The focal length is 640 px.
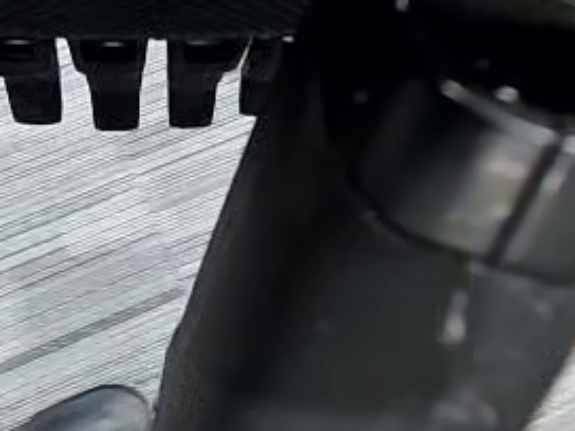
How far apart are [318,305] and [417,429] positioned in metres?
0.014

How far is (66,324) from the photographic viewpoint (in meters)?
0.565

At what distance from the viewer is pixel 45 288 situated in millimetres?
562

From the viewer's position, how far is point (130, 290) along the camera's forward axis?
587 millimetres

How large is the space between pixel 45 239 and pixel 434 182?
1.857 feet

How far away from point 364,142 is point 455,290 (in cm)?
1.4

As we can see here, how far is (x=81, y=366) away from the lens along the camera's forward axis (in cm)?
56.7

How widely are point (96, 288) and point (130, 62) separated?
0.469m

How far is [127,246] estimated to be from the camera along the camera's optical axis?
0.591 meters

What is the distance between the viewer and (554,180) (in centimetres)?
5.1

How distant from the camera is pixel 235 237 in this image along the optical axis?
0.065 metres

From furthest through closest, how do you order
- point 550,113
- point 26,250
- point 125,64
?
point 26,250 > point 125,64 > point 550,113

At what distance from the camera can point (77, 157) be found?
58.4 centimetres

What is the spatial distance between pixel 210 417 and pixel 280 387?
0.010 m

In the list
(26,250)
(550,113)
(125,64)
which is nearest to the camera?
(550,113)

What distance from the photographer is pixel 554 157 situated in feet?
0.164

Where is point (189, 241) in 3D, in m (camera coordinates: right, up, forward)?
(-0.095, -0.026, 0.609)

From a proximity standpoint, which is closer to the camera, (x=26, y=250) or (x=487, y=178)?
(x=487, y=178)

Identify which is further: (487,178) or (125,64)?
(125,64)

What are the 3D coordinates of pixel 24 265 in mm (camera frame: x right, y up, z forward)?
(-241, -46, 558)

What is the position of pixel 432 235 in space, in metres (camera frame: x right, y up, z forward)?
(0.011, -0.002, 0.053)

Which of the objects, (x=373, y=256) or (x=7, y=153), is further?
(x=7, y=153)
